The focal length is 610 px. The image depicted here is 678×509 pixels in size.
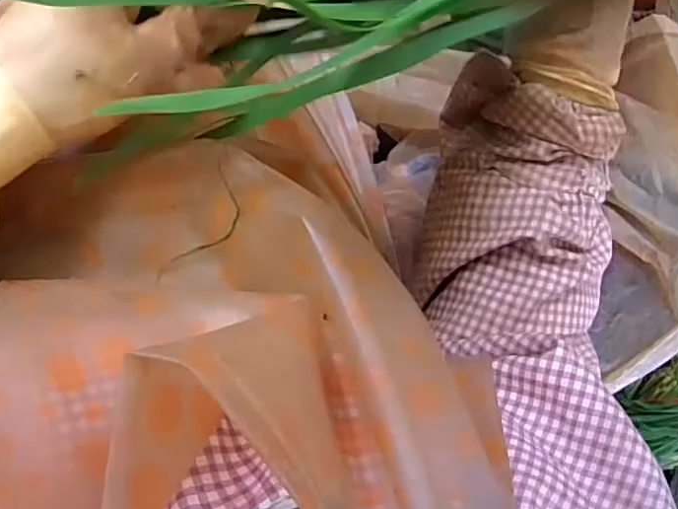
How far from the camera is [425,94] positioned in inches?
18.83

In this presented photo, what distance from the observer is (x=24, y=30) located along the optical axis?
0.550 ft

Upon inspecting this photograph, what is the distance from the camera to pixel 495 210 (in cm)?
33.9

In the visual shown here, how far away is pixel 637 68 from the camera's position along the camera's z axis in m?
0.443

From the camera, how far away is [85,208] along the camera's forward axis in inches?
9.19

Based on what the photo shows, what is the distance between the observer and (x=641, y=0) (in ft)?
1.486

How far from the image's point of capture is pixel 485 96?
35.0 cm

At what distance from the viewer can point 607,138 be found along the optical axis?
0.310 m

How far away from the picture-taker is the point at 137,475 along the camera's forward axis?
14.2cm
